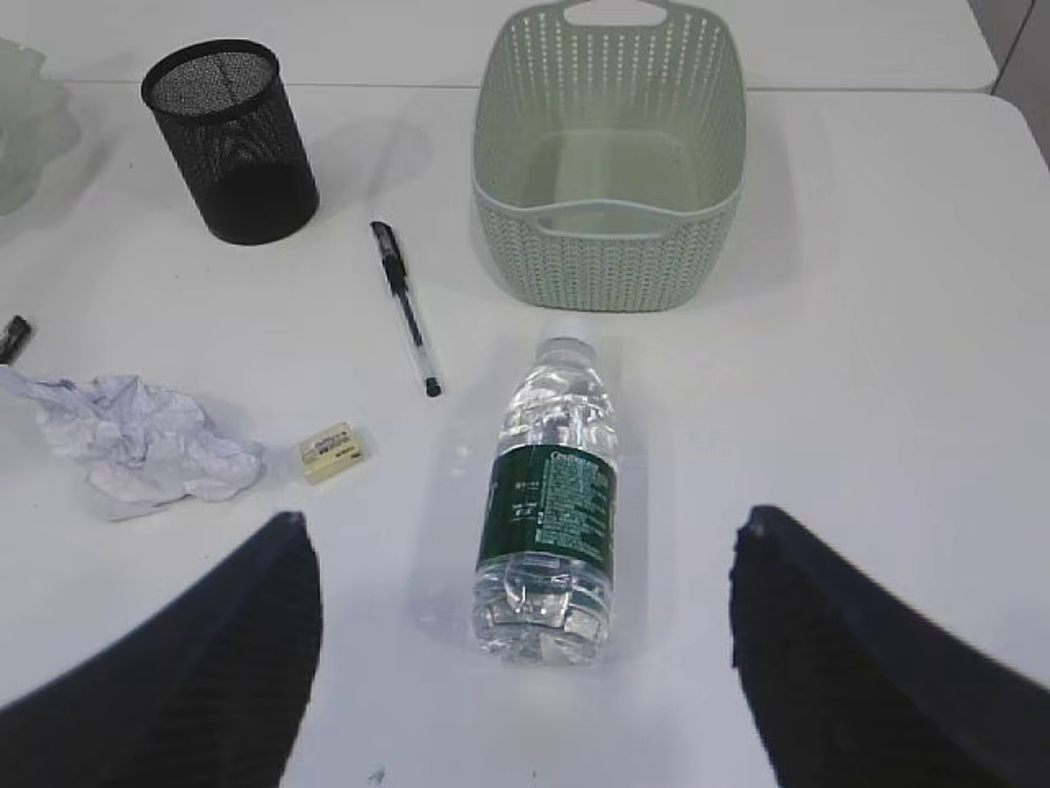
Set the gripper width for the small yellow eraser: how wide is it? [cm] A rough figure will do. 3 centimeters
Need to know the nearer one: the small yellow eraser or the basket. the small yellow eraser
